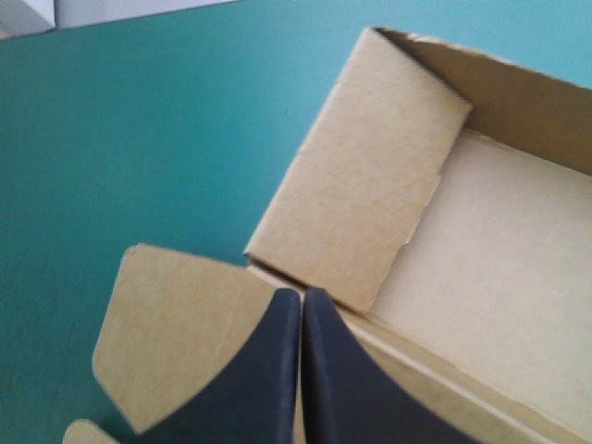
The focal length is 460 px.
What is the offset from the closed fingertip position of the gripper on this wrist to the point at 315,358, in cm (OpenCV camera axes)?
(0.3, -0.3, -3.6)

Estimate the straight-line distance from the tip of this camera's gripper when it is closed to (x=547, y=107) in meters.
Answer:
0.25

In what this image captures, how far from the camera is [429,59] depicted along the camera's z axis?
12.23 inches

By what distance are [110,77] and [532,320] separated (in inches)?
18.47

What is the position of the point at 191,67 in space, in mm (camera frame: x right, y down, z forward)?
(-108, -140, 483)

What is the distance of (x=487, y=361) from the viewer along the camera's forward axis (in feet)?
1.09

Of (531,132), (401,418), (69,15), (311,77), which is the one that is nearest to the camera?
(401,418)

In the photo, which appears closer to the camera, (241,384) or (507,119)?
(241,384)

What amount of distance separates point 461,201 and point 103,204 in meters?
0.34

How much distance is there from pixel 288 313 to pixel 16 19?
0.65 metres

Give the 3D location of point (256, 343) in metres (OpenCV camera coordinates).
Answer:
(-0.007, 0.028, 0.089)

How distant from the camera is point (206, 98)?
0.47 m

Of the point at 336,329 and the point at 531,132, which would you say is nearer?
the point at 336,329

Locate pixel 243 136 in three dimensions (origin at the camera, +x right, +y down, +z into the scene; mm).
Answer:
(-50, -62, 443)

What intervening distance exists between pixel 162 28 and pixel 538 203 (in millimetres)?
417

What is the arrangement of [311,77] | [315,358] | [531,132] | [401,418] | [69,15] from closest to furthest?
[401,418], [315,358], [531,132], [311,77], [69,15]

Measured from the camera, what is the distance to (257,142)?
1.432 ft

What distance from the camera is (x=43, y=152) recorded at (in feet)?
1.63

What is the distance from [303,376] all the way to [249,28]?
0.44m

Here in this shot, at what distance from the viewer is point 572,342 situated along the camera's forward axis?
324 mm

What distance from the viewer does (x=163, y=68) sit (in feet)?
1.61

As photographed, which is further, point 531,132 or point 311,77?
point 311,77

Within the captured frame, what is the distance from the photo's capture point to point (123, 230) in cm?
44.1

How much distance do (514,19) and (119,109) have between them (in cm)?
39.6

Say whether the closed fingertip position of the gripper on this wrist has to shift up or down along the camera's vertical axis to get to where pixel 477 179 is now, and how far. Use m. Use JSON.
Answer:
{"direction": "up", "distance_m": 0.049}

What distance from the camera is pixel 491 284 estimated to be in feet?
1.14

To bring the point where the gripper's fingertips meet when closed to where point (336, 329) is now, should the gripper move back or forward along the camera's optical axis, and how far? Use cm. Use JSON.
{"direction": "back", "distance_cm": 2.7}
